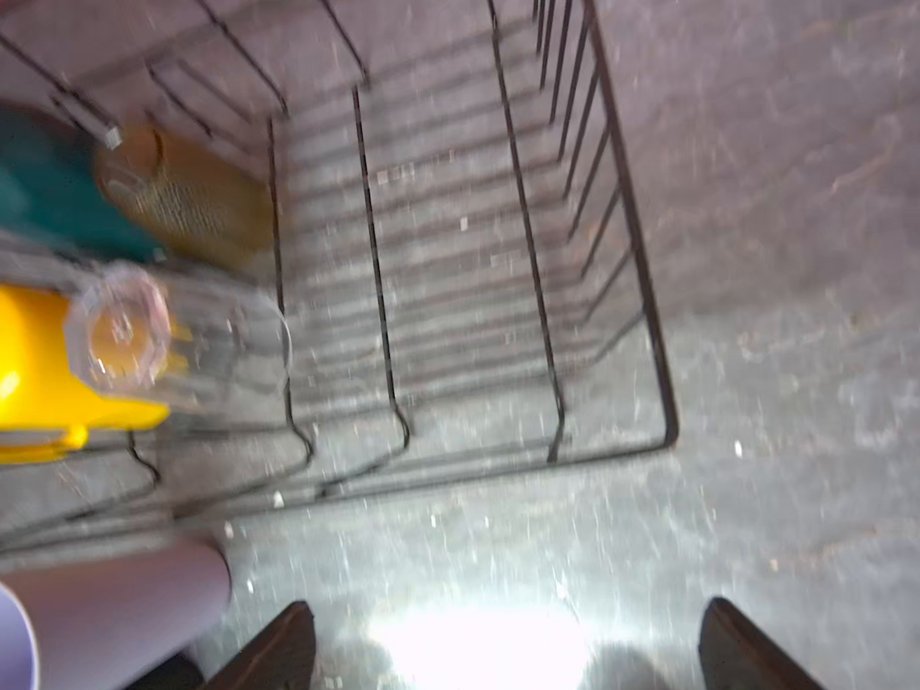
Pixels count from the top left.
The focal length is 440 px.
Tell me if the mug at (x=5, y=384) is further right than the fingers.
no

Would the mug at (x=5, y=384) remain out ahead of the end effector after it moves 10 centimeters forward?
yes

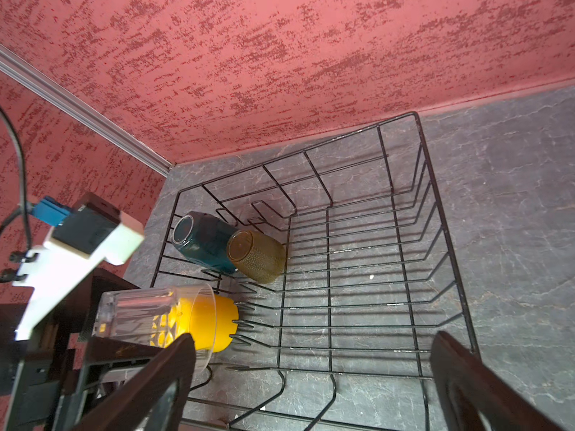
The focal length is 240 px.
Tell me if the dish rack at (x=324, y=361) is further right than the fingers.
yes

Would the dish rack remain out ahead of the end effector after it moves 20 centimeters forward?
no

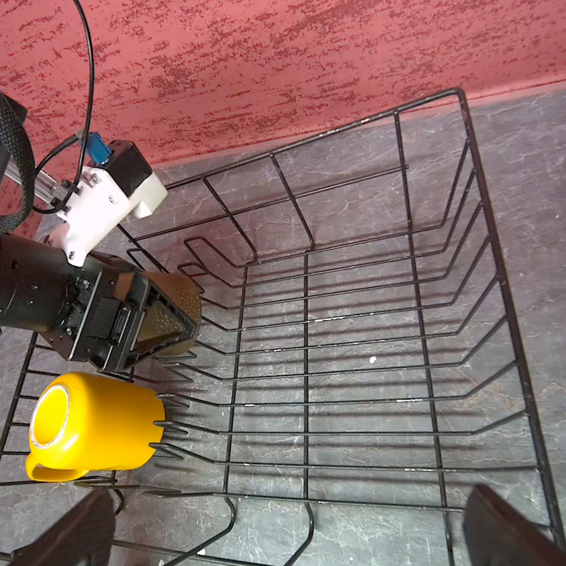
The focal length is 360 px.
Tell me if the dish rack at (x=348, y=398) is further right than the fingers.
yes

Would the yellow mug remain out ahead of the end effector after it moves 8 centimeters forward?
yes

